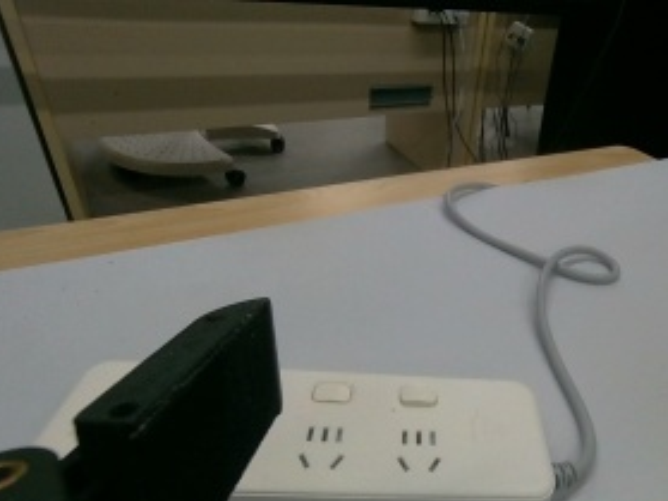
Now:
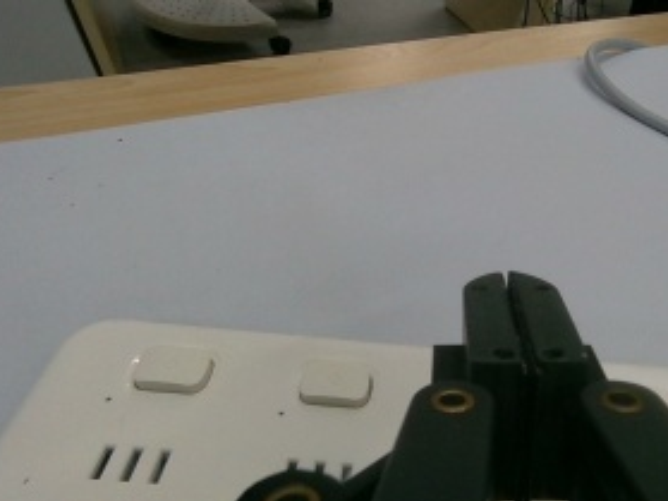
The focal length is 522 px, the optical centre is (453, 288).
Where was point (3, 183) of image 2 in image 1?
[30, 292]
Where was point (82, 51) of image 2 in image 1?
[53, 188]
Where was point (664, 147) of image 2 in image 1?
[492, 255]
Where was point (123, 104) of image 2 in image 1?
[110, 237]
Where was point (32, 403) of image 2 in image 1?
[70, 401]
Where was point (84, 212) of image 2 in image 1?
[86, 308]
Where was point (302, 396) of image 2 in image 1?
hidden
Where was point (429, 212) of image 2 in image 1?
[321, 301]
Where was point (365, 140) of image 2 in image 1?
[282, 257]
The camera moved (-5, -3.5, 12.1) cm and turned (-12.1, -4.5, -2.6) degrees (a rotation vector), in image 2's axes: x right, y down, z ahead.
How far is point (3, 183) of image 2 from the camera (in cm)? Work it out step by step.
In image 1: (30, 292)
Lens distortion: small
With the camera's turn undone = (30, 292) rotated by (12.1, 4.5, 2.6) degrees = (88, 165)
Disparity in x = 88 - 3 = 85 px
Pixels from centre = 88 - 453 = -365 px
Depth = (focal length × move right - pixels from centre × move ahead) / disparity = (522 × (-5) - (-365) × 12.1) / 85 = (-2610 - (-4416.5)) / 85 = 1806.5 / 85 = 21.3 cm
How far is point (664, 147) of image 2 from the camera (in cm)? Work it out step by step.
In image 1: (492, 255)
Lens distortion: small
With the camera's turn undone = (492, 255) rotated by (12.1, 4.5, 2.6) degrees = (540, 143)
Disparity in x = 540 - 664 = -124 px
Pixels from centre = 540 - 453 = 87 px
Depth = (focal length × move right - pixels from centre × move ahead) / disparity = (522 × (-5) - 87 × 12.1) / (-124) = (-2610 - 1052.7) / (-124) = -3662.7 / (-124) = 29.5 cm
